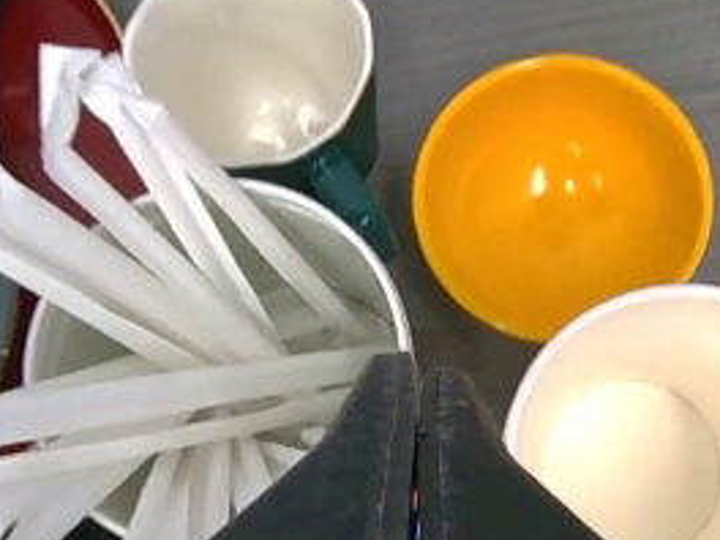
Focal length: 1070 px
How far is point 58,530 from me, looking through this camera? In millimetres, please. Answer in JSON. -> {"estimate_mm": 268}
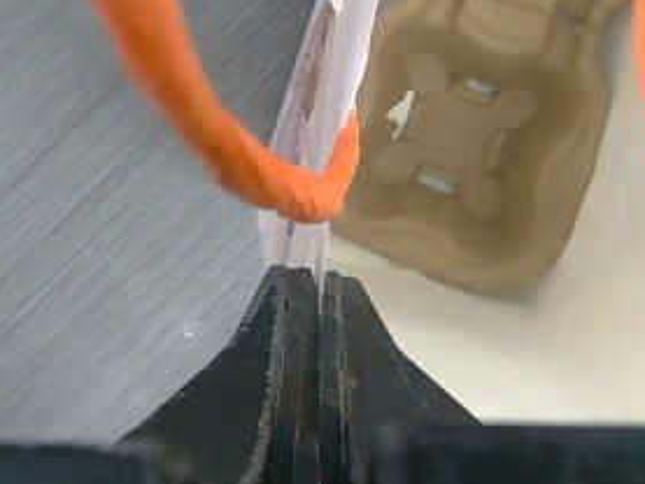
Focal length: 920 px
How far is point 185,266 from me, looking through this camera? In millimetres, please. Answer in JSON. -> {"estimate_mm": 401}
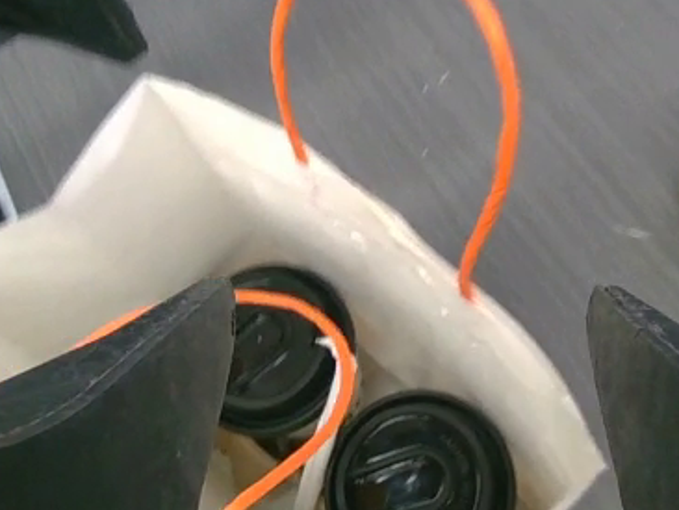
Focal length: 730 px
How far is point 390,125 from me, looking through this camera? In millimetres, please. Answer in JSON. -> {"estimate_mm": 547}
